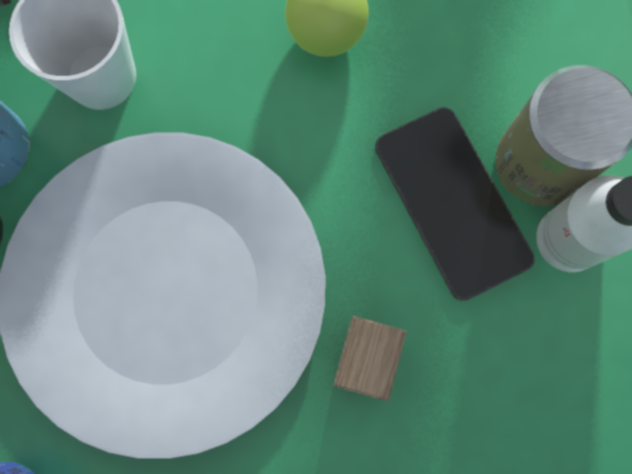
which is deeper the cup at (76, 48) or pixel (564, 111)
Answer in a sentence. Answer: The cup at (76, 48) is more distant.
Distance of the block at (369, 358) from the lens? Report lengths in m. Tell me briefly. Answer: Approximately 0.515 m.
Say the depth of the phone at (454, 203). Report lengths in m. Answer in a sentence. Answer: The phone at (454, 203) sits about 0.591 m away.
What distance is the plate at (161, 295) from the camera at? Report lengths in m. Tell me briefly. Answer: Estimated at 0.582 m.
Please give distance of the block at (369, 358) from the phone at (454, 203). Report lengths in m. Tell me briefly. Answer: Around 0.152 m.
